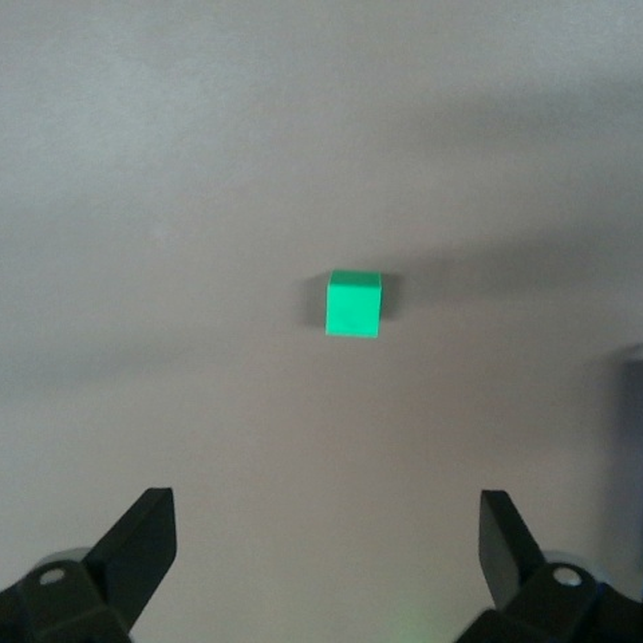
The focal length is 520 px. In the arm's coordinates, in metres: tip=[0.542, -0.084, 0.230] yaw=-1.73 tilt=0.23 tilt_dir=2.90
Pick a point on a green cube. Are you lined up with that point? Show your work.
Green cube: at (355, 303)
Going straight down, the gripper lands at: (350, 330)
Offset right in the picture ≈ 0.003 m
Offset up in the picture ≈ 0.019 m
Picture right, in the arm's axes = (cos(yaw), sin(yaw)) = (cos(-1.73), sin(-1.73)) = (-0.159, -0.987)
Picture up, in the arm's axes = (-sin(yaw), cos(yaw)) = (0.987, -0.159)
Move = offset right * picture right + offset up * picture up = 0.003 * (-0.159, -0.987) + 0.019 * (0.987, -0.159) = (0.018, -0.006) m
Target = tip + move = (0.542, -0.084) + (0.018, -0.006) = (0.560, -0.090) m
Distance to move = sqrt(0.018^2 + (-0.006)^2) = 0.019 m
Lined up (within 0.02 m)? 0.019 < 0.02, so yes
